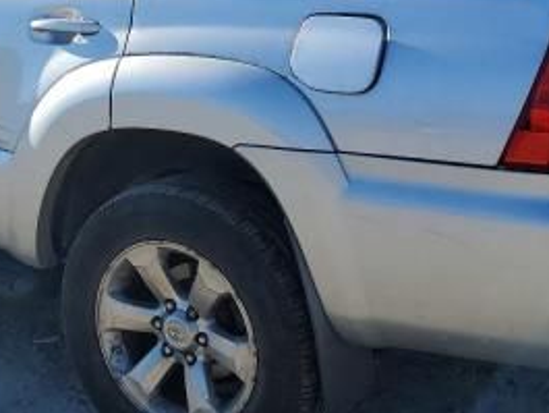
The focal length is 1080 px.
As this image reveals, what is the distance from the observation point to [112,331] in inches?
125

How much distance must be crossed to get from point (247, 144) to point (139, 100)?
0.35m

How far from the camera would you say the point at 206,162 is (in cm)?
309

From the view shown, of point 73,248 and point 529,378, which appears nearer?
point 73,248

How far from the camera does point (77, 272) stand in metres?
3.17

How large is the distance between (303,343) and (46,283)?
1.00 m

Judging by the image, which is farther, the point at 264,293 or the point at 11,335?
the point at 11,335

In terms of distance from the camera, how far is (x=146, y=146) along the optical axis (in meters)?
3.21

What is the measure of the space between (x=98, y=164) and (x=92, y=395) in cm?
70

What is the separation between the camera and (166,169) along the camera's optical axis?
3.18 meters

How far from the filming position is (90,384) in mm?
3263

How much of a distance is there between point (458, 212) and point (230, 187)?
666 mm

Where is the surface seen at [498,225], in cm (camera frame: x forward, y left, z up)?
(259, -51, -4)

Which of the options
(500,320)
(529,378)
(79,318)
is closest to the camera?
(500,320)

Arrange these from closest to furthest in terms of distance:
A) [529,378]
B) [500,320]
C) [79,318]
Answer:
[500,320]
[79,318]
[529,378]

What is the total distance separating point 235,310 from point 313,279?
30 centimetres

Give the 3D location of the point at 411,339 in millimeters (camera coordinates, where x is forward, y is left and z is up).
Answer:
(2845, -341, -333)

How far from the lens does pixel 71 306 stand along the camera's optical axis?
3215mm

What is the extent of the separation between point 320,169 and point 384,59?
316 millimetres

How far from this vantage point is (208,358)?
306cm

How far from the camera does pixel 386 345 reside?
290 centimetres

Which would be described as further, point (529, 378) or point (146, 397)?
point (529, 378)

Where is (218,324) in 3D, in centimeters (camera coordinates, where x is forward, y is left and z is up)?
(305, 16, -33)
